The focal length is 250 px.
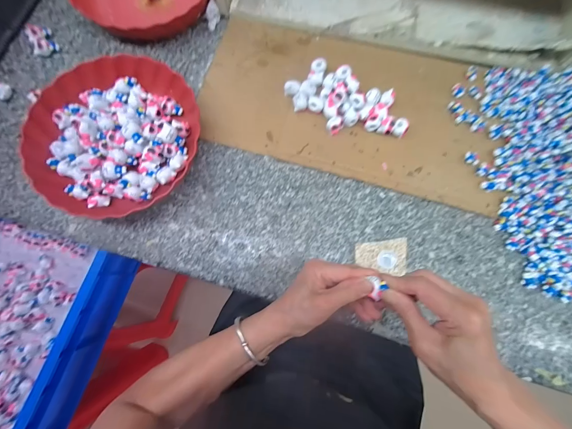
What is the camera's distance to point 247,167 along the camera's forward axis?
1.306ft

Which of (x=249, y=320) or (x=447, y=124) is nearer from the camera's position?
(x=249, y=320)

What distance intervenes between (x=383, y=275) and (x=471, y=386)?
108mm

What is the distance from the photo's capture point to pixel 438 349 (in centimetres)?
21.3

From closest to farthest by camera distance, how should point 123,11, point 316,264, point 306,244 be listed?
point 316,264 < point 306,244 < point 123,11

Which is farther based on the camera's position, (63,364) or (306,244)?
(63,364)

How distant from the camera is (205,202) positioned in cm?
38.6

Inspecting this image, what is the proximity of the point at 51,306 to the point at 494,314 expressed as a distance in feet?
2.722

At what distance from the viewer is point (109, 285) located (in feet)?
1.736

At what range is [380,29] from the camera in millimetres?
429

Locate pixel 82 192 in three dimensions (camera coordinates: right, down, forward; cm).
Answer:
(-28.7, -3.1, 35.8)

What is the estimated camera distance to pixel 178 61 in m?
0.435

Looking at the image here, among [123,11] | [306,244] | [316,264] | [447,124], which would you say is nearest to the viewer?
[316,264]

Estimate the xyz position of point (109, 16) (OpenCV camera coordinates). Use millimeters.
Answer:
(-313, -350, 451)

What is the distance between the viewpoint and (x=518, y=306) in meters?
0.357

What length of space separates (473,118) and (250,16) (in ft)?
1.330

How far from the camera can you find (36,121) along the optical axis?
0.365m

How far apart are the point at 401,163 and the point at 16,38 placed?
0.690 metres

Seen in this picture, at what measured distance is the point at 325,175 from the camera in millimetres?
397

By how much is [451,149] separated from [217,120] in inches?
14.79

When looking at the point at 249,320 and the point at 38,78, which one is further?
the point at 38,78

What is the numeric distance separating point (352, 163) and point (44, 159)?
454 mm

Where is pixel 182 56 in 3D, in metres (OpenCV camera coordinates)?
(-0.178, -0.273, 0.439)
